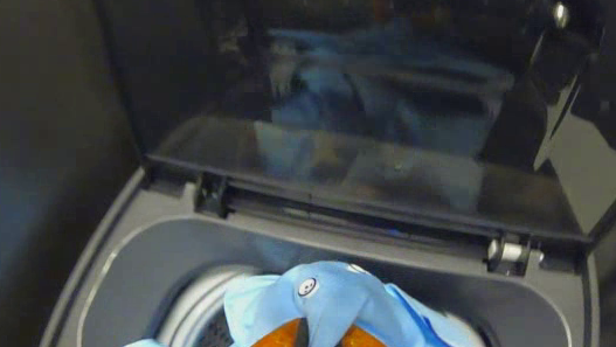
**Question:** Which of point (389, 277) and point (336, 80) is the camera farther from? Format: JSON
**Answer:** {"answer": "point (389, 277)"}

**Question:** Kindly provide the distance between point (181, 328) and the washing machine @ (87, 345). Measure in cm. Round it. Format: JSON
**Answer:** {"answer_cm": 11}

**Question:** Is point (578, 254) less than 10 centimetres from the camera? Format: JSON
**Answer:** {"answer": false}

**Question:** How far is the washing machine @ (87, 345) from where the picture was taken? Measure in cm. Round it. Format: JSON
**Answer:** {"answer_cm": 22}

**Question:** how far away is point (63, 9) from the camera in this shot
Measure in cm. Round it. Format: JSON
**Answer:** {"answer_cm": 22}

**Question:** Point (588, 81) and point (131, 230): distance? Measure in cm. Round it. Format: JSON
**Answer:** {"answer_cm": 34}

